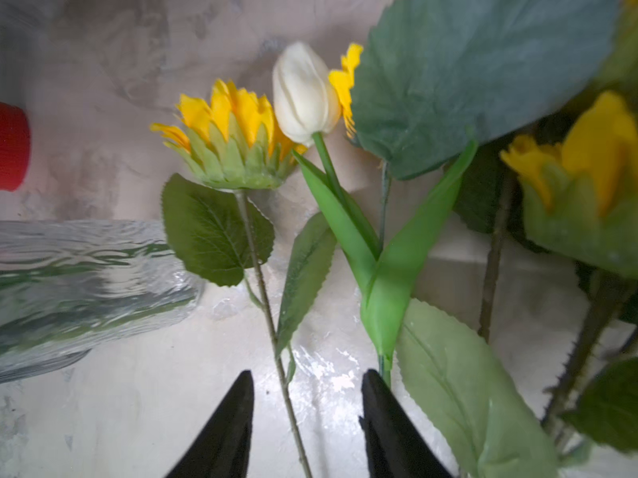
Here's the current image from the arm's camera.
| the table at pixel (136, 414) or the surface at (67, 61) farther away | surface at (67, 61) |
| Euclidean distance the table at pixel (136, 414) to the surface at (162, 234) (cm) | 18.1 |
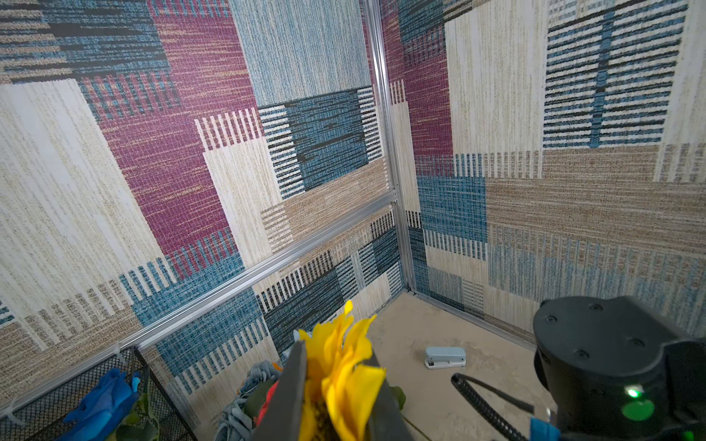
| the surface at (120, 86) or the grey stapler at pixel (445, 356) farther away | grey stapler at pixel (445, 356) |
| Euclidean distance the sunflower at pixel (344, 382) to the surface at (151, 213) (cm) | 53.6 |
